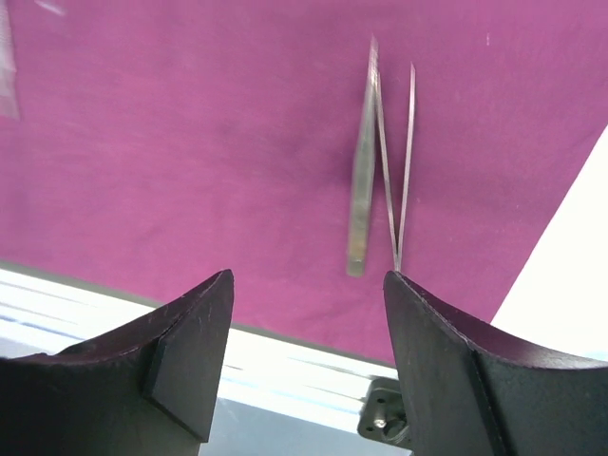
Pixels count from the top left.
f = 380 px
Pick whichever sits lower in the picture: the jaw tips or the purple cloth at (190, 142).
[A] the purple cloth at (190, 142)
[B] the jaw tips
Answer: B
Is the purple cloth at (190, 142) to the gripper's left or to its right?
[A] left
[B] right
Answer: A
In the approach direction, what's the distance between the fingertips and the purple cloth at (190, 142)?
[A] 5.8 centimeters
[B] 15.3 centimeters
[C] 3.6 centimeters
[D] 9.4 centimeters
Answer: D
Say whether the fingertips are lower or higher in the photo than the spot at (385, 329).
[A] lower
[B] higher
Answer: B
